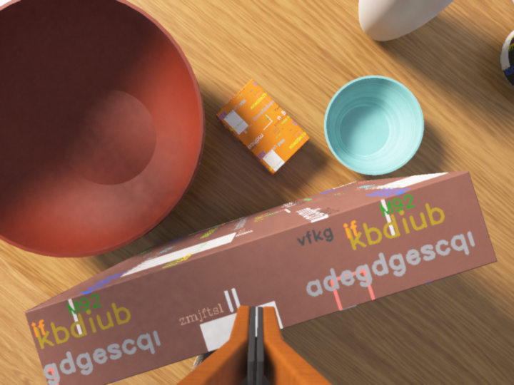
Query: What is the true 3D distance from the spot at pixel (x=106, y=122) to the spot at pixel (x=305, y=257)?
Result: 30.1 cm
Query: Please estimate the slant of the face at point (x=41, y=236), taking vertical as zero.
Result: 20 degrees
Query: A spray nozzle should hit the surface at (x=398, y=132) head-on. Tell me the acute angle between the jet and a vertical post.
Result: 51 degrees
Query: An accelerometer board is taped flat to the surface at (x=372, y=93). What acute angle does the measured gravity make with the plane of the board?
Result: 38 degrees
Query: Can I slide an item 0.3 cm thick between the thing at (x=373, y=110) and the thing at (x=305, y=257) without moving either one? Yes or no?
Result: yes
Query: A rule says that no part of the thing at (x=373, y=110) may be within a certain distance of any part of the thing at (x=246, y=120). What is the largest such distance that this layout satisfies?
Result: 1.6 cm
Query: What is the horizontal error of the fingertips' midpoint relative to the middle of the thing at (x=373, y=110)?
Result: 17.5 cm
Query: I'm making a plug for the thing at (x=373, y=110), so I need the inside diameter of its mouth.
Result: 10.0 cm
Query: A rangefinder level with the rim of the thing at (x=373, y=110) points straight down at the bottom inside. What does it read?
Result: 2.9 cm
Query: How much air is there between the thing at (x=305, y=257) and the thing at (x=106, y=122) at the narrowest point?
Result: 1.3 cm
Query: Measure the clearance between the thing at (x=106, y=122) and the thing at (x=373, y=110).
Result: 12.4 cm
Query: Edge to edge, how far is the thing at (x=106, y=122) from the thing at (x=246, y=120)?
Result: 2.2 cm
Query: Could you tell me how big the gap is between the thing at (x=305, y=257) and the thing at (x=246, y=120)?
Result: 3.6 cm
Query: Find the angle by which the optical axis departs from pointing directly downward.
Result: 1 degree
